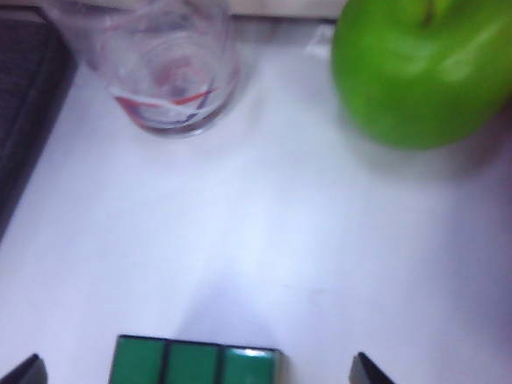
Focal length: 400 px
Tell me if the tool tip is pointed at the green apple at (424, 68) with no more than 4 cm of miss. True or false? Answer: false
Estimate the distance between the camera and the green apple at (424, 68). Round it. Answer: 16 cm or so.
